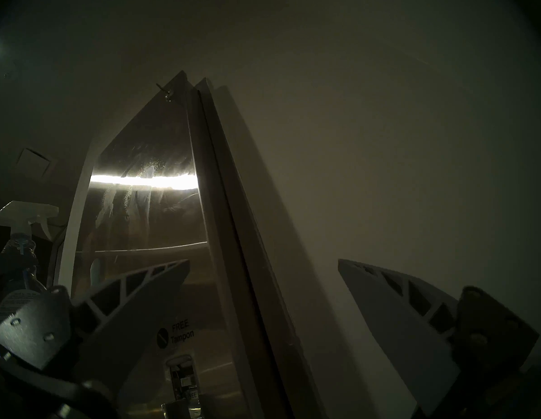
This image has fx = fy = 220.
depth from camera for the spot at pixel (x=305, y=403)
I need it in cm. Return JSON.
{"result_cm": 14.4}
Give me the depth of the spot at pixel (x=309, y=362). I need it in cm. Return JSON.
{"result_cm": 15.9}
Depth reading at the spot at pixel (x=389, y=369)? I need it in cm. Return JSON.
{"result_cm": 13.2}
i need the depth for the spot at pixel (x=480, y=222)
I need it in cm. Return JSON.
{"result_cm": 13.7}
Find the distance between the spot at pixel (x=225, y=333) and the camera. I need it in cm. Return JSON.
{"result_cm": 14.2}
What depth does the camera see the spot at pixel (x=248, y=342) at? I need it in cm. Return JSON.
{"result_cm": 15.1}
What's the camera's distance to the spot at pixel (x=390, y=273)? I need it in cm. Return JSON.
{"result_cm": 8.3}
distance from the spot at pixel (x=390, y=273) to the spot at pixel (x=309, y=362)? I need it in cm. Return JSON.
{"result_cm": 12.1}
